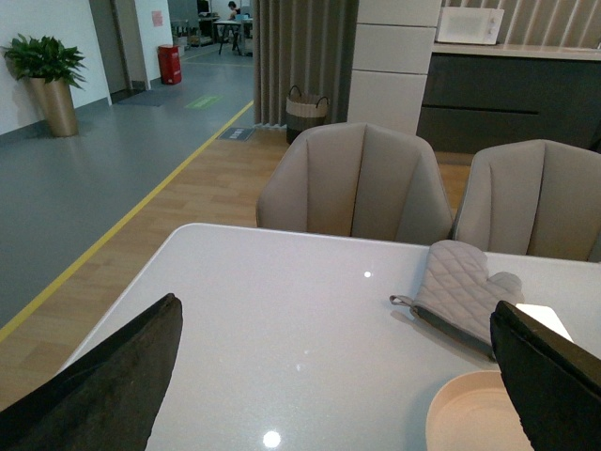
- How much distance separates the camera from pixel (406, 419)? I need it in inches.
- 17.4 in.
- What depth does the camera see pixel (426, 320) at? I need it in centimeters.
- 57.1 cm.
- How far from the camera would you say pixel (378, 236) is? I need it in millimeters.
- 941 mm.
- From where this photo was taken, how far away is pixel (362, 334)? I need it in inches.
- 22.1 in.
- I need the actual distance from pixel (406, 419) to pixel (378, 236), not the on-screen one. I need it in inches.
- 21.5 in.
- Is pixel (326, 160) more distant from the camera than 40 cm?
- Yes.
